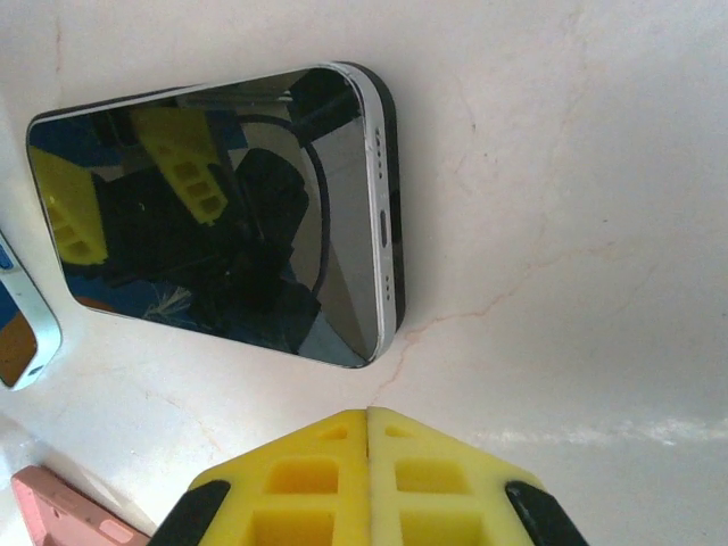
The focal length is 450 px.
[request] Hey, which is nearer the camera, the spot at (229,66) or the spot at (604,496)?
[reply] the spot at (604,496)
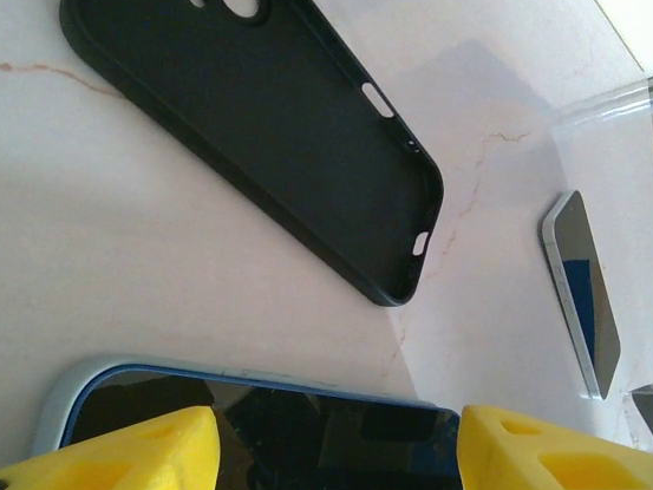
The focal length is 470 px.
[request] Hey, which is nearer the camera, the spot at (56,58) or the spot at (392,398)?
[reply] the spot at (56,58)
